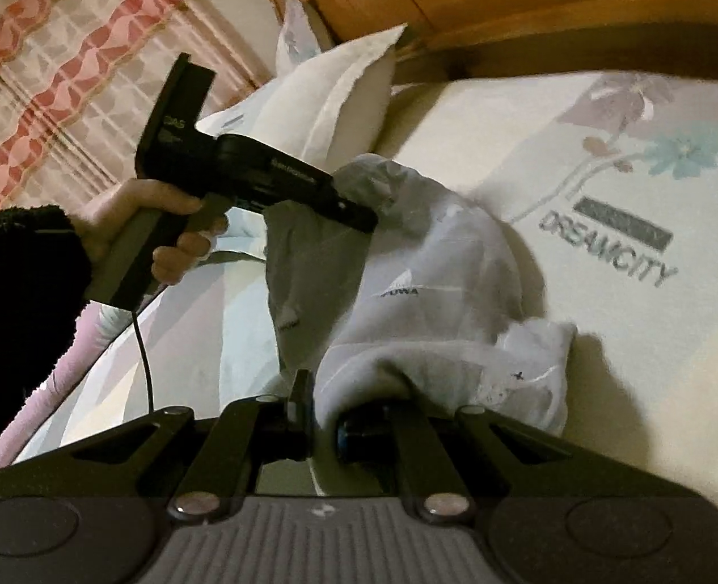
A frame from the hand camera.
The z-distance from the camera to the bed near x=650, y=404 is 13 centimeters.
Looking through the camera, the pillow near x=338, y=114 is about 53 centimeters away.
Depth-wise, of the spot at x=65, y=382 and the spot at x=161, y=70, the nearer is the spot at x=65, y=382.
